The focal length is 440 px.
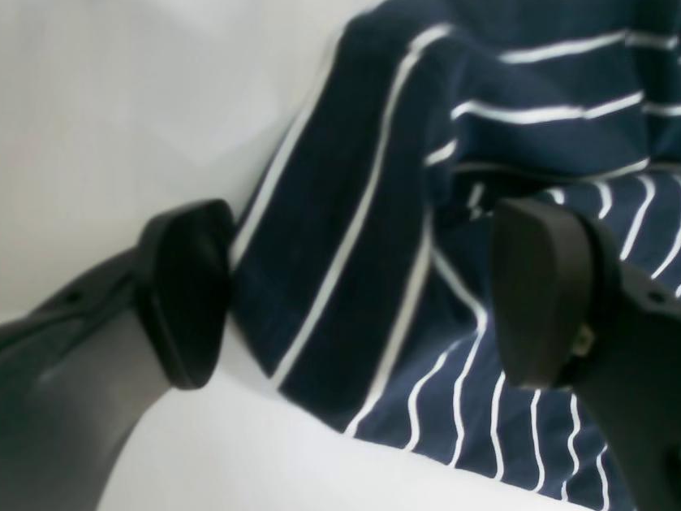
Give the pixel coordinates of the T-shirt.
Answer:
[373, 227]

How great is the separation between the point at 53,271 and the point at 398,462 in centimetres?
13.1

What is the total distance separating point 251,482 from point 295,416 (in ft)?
0.082

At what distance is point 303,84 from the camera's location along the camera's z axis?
4.62 inches

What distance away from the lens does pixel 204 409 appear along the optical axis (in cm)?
13.0

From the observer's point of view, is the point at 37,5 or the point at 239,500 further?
the point at 239,500

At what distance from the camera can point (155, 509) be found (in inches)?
5.08

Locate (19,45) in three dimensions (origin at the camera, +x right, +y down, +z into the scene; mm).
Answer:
(-68, -45, 99)

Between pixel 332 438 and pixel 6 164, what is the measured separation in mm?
119

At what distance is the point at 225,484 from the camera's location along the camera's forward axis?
0.137m

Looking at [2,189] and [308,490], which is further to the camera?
[308,490]

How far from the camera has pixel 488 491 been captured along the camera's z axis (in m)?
0.195

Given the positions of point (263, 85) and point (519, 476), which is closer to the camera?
point (263, 85)

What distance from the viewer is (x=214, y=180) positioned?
0.120 m

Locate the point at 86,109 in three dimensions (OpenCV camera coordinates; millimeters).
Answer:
(-58, -34, 105)

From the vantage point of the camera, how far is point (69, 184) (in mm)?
107

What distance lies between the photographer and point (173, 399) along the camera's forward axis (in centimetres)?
12.6
